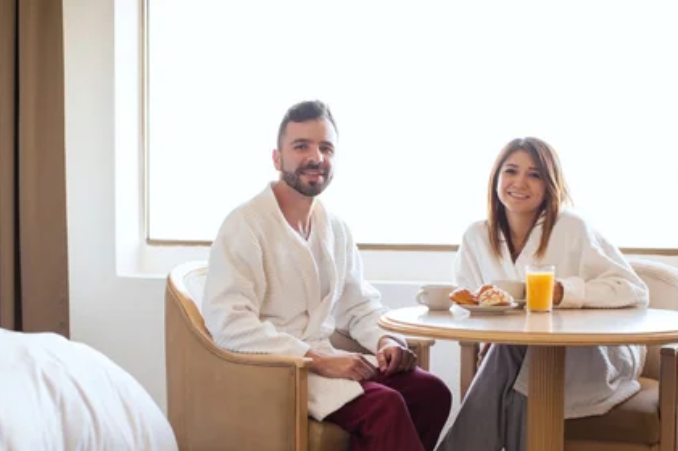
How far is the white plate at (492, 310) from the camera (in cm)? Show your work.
Edge pixels: (454, 306), (519, 304)
True size ~ 16.4 cm
Apparent size = sqrt((519 - 454)**2 + (306 - 304)**2) = 65 px
Focal length ~ 1140 px
Distance from the camera = focal length * true size / apparent size = 1140 * 16.4 / 65 = 287.6 cm
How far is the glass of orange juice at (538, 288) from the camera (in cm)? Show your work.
Edge pixels: (541, 265), (540, 312)
True size ~ 11.9 cm
Apparent size = sqrt((541 - 540)**2 + (312 - 265)**2) = 47 px
Distance from the camera = focal length * true size / apparent size = 1140 * 11.9 / 47 = 288.6 cm
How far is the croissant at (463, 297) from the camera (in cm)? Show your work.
Edge pixels: (448, 297), (477, 297)
True size ~ 7.2 cm
Apparent size = 477 - 448 = 29 px
Distance from the camera = focal length * true size / apparent size = 1140 * 7.2 / 29 = 283.0 cm
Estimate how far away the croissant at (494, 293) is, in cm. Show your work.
Edge pixels: (477, 297), (513, 298)
True size ~ 9.2 cm
Apparent size = sqrt((513 - 477)**2 + (298 - 297)**2) = 36 px
Distance from the camera = focal length * true size / apparent size = 1140 * 9.2 / 36 = 291.3 cm
